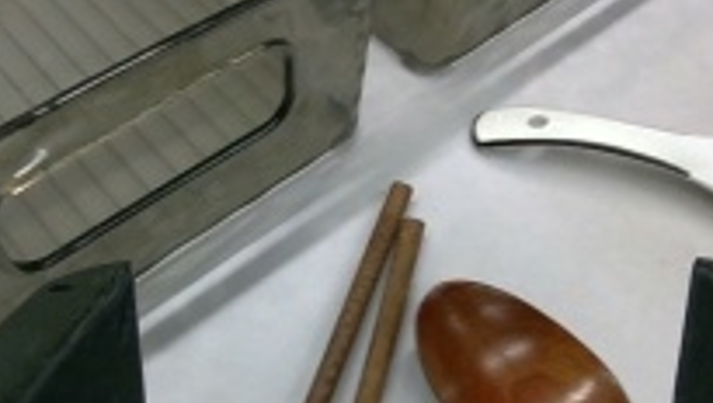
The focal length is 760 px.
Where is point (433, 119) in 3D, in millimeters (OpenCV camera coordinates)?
(26, -27, 259)

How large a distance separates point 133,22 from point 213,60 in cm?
11.1

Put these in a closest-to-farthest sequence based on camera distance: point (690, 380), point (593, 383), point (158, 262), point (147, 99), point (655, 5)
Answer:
1. point (690, 380)
2. point (147, 99)
3. point (593, 383)
4. point (158, 262)
5. point (655, 5)

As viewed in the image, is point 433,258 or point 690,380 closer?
point 690,380

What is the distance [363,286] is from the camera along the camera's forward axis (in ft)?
0.705

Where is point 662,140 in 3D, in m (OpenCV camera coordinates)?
(0.098, -0.019, 0.244)

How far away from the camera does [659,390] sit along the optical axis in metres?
0.208

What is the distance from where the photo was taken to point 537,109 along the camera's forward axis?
0.250 meters

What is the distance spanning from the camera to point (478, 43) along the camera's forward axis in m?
0.277

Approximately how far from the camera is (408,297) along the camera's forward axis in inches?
8.64

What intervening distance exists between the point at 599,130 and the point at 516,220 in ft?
0.133

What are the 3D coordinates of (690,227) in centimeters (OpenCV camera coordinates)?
(10.7, 0.9, 24.2)

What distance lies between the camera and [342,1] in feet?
0.640

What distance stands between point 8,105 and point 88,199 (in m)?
0.048

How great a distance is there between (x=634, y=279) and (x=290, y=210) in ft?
0.352

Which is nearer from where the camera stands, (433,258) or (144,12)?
(433,258)

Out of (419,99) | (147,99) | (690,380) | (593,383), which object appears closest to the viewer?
(690,380)

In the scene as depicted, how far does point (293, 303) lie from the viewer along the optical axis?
216 millimetres

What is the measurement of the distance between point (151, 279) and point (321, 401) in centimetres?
6.2

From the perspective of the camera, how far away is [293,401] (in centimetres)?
19.9

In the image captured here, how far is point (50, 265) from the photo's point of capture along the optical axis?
0.181 meters

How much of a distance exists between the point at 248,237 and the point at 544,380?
0.095 meters

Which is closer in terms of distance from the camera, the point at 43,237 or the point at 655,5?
the point at 43,237
